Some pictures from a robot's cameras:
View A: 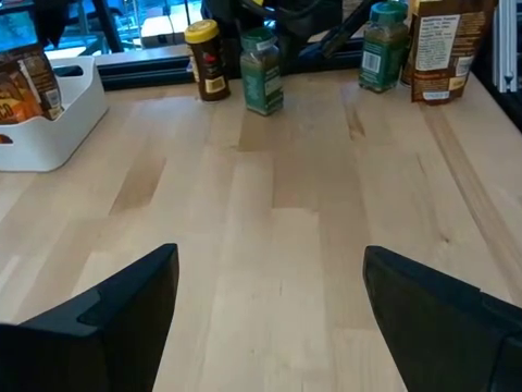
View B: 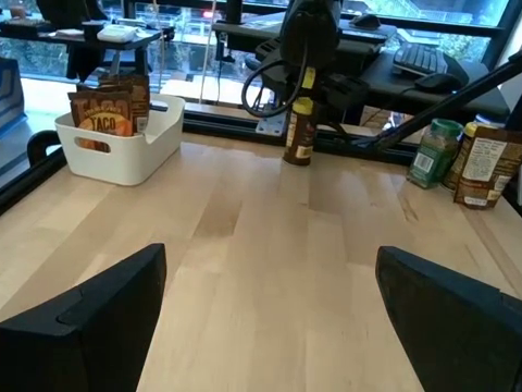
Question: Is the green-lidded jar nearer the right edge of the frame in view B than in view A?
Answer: yes

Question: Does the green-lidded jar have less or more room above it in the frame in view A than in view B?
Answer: less

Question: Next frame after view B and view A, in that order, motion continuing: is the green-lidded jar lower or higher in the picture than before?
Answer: higher

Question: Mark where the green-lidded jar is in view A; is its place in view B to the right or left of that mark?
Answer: right

